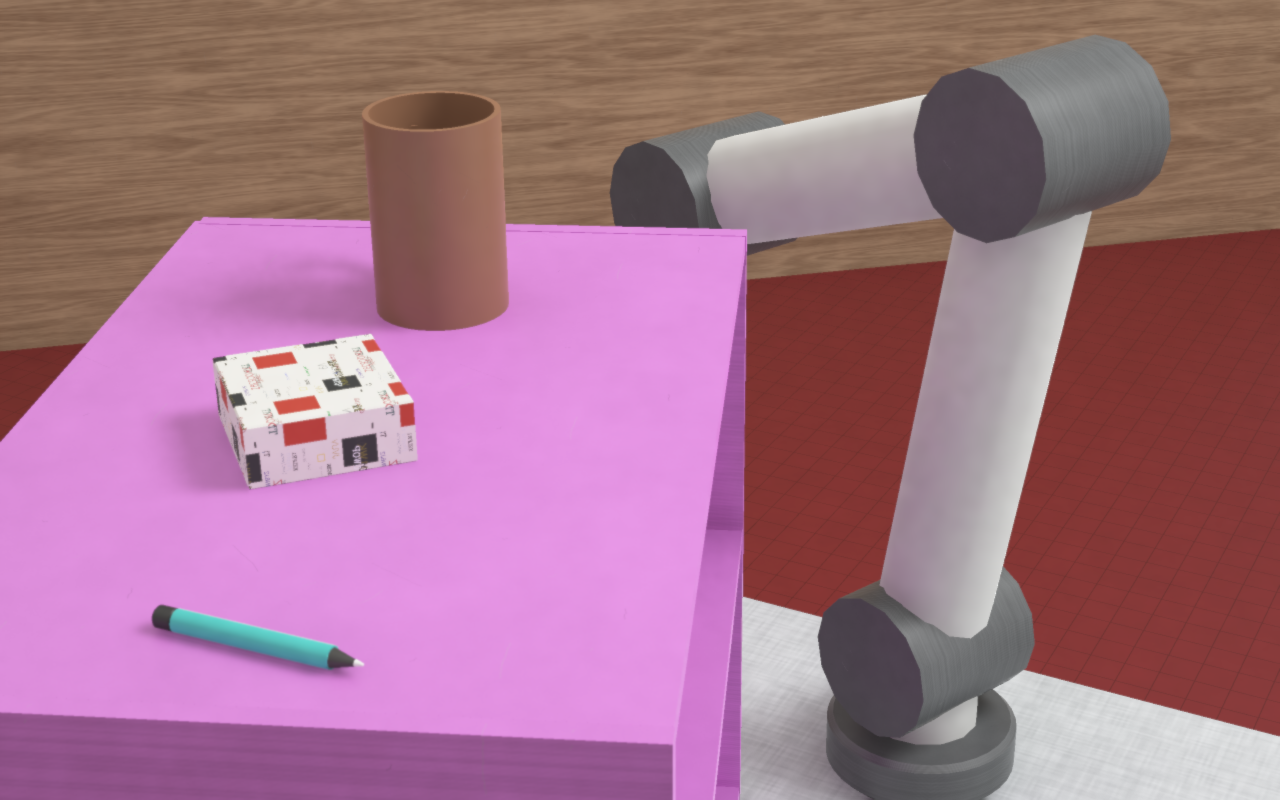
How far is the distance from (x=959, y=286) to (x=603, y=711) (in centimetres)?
50.5

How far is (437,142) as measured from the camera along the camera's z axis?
95.4 centimetres

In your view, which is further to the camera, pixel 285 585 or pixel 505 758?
pixel 285 585

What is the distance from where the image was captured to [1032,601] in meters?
3.06

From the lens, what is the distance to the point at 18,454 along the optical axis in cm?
87.6

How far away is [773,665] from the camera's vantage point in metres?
1.43

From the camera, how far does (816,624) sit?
1.48 meters

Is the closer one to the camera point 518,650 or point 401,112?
point 518,650

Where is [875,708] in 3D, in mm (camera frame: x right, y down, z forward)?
(151, 198, 1263)

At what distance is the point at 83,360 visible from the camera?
3.176ft

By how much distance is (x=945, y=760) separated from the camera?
4.138 feet

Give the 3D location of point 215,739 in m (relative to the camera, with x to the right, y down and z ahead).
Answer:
(-0.148, 0.119, 0.687)

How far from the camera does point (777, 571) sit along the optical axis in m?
3.15

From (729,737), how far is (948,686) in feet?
0.47

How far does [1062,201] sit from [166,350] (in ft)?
1.55

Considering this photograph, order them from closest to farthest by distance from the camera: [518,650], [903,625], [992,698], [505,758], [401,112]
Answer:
[505,758] < [518,650] < [401,112] < [903,625] < [992,698]

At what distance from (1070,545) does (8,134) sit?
215.4 cm
